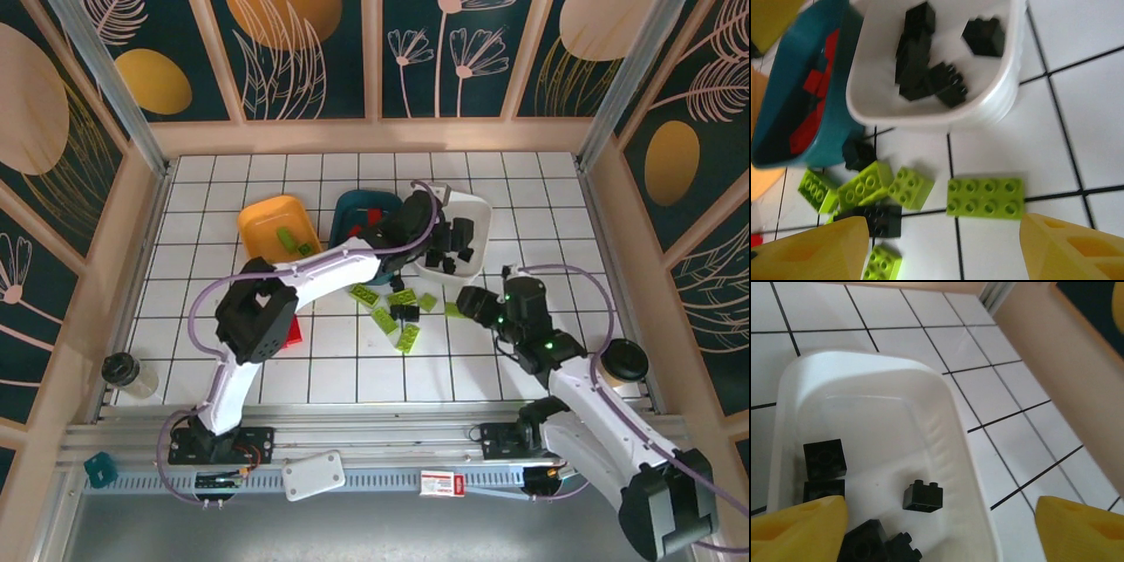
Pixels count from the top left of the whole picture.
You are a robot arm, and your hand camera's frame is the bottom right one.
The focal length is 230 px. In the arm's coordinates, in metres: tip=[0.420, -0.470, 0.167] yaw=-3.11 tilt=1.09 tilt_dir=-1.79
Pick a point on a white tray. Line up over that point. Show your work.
White tray: at (792, 399)
Spot straight below the gripper: (883, 535)
Gap right in the picture ~ -0.091 m
Gap up in the picture ~ 0.103 m
Picture right, in the arm's axes = (cos(yaw), sin(yaw)) = (cos(-3.11), sin(-3.11)) = (-1.000, -0.032)
Picture up, in the arm's axes = (-sin(yaw), cos(yaw)) = (0.032, -1.000)
Move = gap right * picture right + gap up * picture up = -0.091 * (-1.000, -0.032) + 0.103 * (0.032, -1.000) = (0.094, -0.100) m
Target = tip + move = (0.420, -0.470) + (0.094, -0.100) = (0.514, -0.570) m
Distance to move = sqrt(0.094**2 + (-0.100)**2) = 0.137 m
Lined up to begin with (within 0.02 m)? 0.137 >= 0.02, so no
